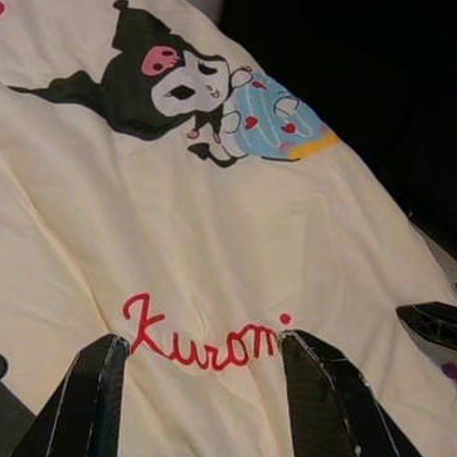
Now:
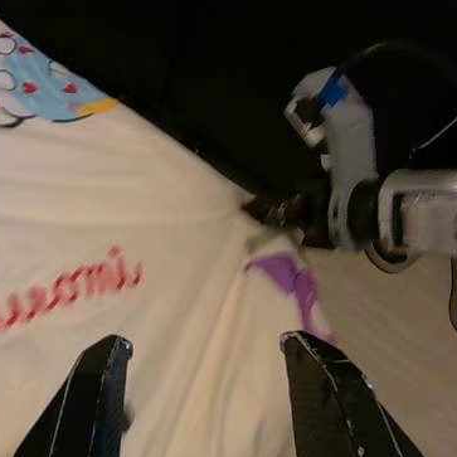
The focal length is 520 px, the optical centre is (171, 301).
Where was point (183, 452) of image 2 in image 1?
out of view
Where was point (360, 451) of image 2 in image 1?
on the gripper
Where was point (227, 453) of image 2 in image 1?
out of view
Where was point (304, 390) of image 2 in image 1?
on the gripper
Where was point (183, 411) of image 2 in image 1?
out of view
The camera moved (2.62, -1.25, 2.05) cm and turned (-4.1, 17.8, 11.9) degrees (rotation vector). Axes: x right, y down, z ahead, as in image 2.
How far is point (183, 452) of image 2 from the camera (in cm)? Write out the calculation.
Same point in image 1: out of view, so can't triangulate
Depth by eye ≈ 30.6 cm
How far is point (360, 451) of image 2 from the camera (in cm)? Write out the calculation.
Same point in image 1: it moves with the camera, so can't triangulate
Depth by eye ≈ 7.5 cm
